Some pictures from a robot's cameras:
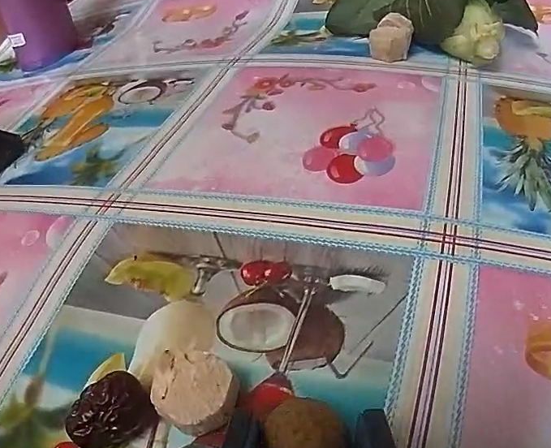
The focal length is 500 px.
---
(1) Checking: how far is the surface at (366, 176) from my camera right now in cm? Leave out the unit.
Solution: 20.7
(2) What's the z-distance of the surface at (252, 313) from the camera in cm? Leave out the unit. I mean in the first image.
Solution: 16.0
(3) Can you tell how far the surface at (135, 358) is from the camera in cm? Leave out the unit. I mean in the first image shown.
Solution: 15.4
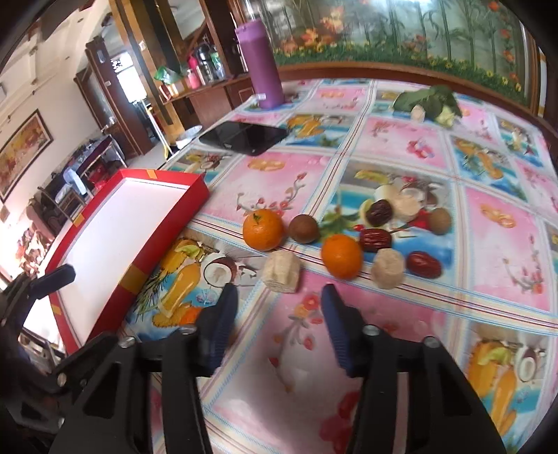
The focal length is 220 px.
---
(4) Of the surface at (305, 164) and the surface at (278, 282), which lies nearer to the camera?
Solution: surface at (278, 282)
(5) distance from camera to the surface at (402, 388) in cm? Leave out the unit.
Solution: 8.9
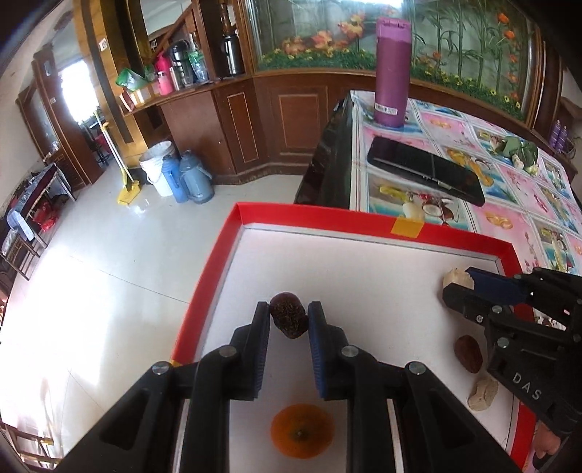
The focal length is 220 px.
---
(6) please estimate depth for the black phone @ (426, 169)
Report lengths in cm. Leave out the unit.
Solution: 22.8
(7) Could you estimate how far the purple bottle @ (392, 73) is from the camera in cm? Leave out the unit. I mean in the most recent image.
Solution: 25.6
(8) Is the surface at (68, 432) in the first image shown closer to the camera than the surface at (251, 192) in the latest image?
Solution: yes
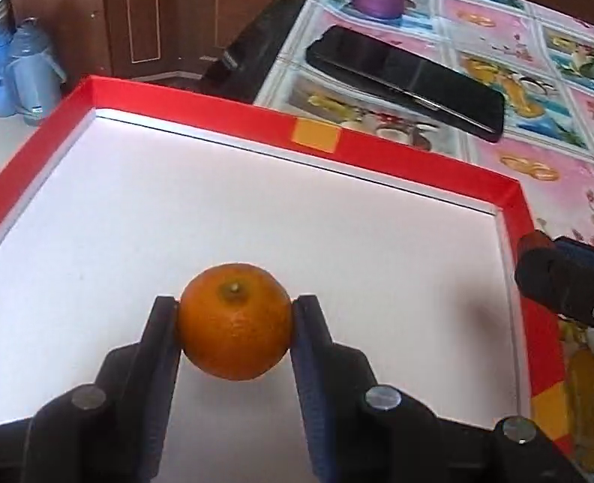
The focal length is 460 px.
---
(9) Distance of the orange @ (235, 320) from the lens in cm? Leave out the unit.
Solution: 11.4
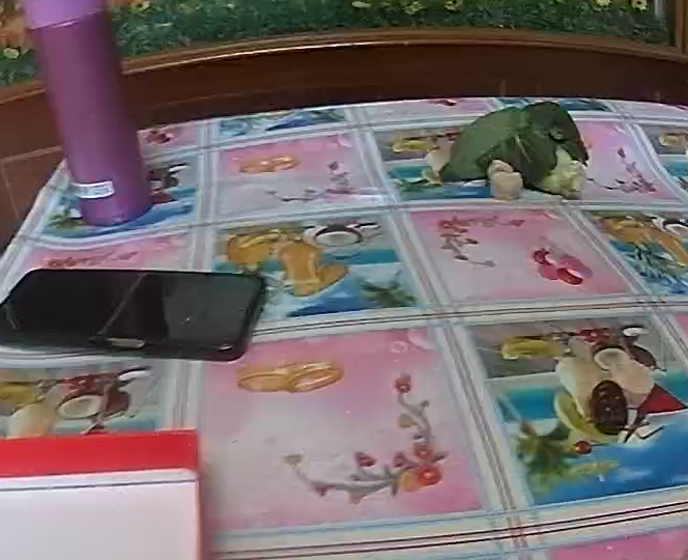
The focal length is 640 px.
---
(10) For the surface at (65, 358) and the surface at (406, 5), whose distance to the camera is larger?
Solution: surface at (406, 5)
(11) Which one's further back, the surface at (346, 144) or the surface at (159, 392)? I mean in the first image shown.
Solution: surface at (346, 144)
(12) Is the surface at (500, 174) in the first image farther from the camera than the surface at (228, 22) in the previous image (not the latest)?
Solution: no
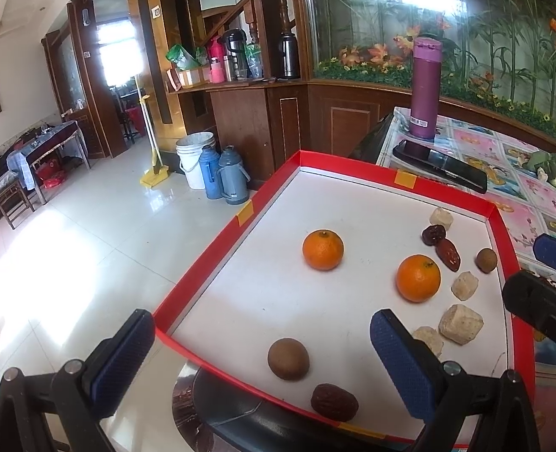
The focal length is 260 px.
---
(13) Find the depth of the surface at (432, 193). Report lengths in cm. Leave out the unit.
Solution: 26.8
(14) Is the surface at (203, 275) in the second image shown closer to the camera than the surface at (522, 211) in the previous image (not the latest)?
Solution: yes
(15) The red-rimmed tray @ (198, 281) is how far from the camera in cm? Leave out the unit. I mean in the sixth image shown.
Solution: 18.2
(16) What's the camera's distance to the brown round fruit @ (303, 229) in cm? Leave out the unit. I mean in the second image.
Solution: 16.4
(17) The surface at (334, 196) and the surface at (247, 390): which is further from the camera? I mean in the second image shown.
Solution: surface at (334, 196)
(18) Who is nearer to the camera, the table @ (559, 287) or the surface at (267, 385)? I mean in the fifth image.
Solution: surface at (267, 385)
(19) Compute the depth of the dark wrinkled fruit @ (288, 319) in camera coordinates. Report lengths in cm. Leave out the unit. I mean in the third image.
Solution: 11.4
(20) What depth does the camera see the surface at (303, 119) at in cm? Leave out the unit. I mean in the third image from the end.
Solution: 24.2
